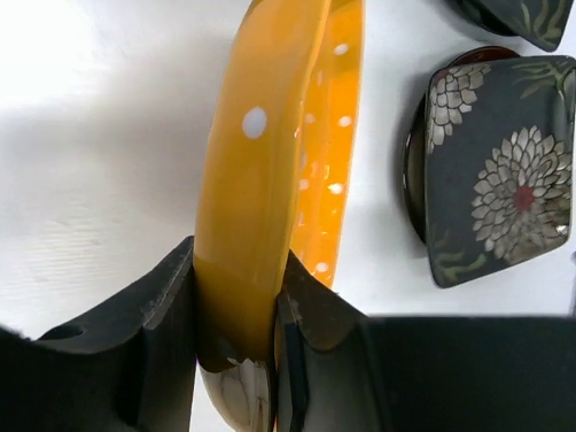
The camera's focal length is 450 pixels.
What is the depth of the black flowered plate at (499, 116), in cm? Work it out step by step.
True size ~ 19.3 cm
Edges: (495, 60), (495, 271)
Size in the image = 271 - 60 = 211 px
Distance from the camera = focal length * true size / size in the image = 450 * 19.3 / 211 = 41.2 cm
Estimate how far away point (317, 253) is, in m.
0.247
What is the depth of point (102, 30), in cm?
27.1
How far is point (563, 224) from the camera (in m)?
0.451
